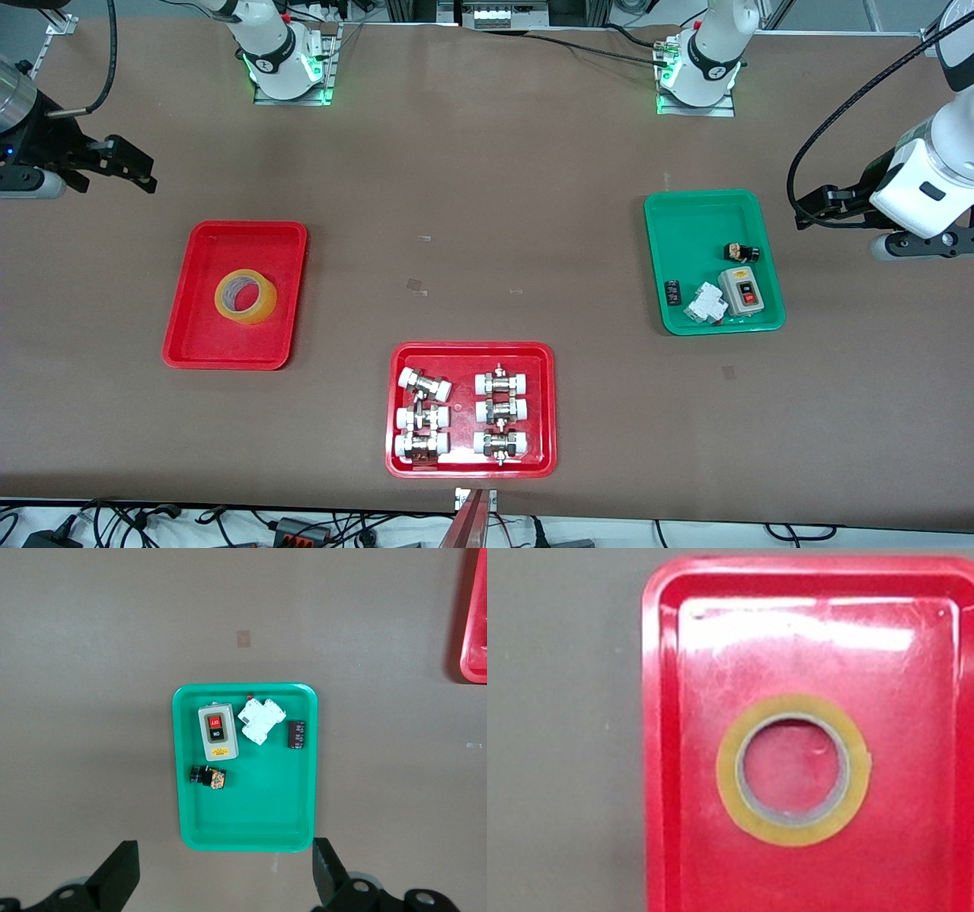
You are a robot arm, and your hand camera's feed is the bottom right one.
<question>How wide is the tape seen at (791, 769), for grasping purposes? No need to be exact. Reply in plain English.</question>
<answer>Measured across, the tape seen at (791, 769) comes to 12 cm.</answer>
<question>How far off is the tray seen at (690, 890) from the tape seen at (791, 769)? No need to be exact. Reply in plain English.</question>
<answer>The vector from the tape seen at (791, 769) to the tray seen at (690, 890) has a length of 13 cm.</answer>
